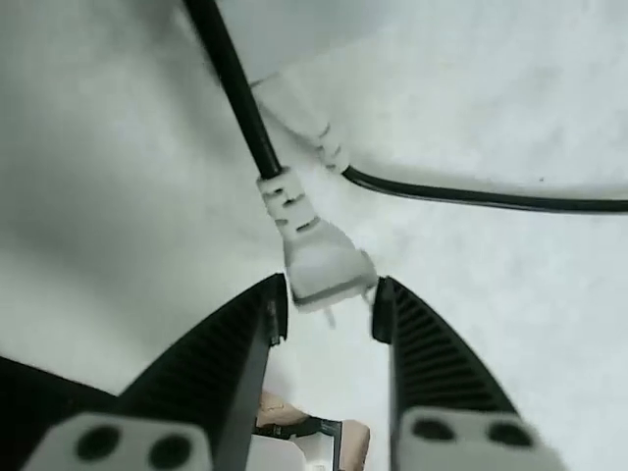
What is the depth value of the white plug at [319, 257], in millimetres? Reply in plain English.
In camera coordinates, the white plug at [319, 257] has a depth of 122 mm.

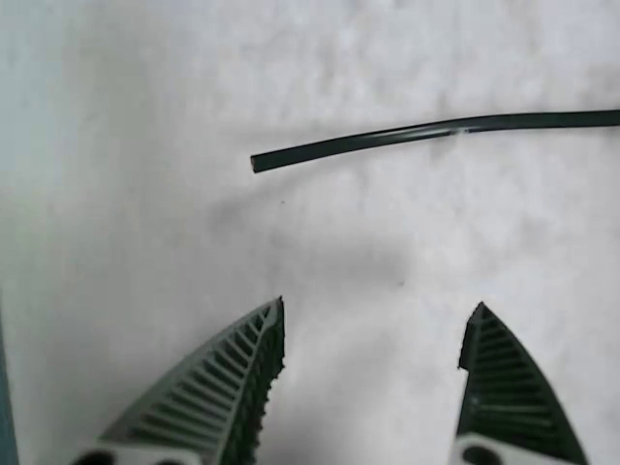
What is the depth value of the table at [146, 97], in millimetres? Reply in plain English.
In camera coordinates, the table at [146, 97] has a depth of 166 mm.

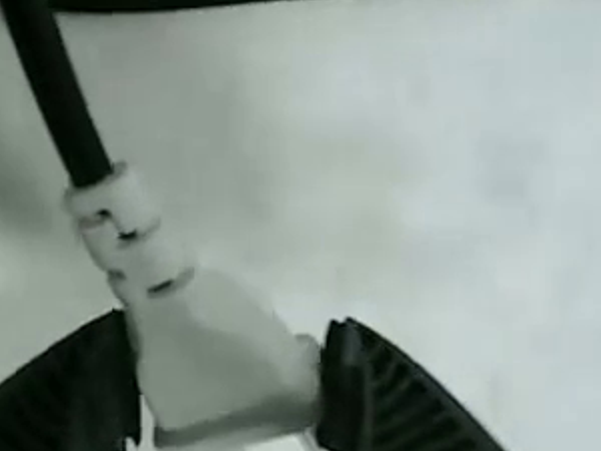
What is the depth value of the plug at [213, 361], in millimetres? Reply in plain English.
In camera coordinates, the plug at [213, 361] has a depth of 121 mm.

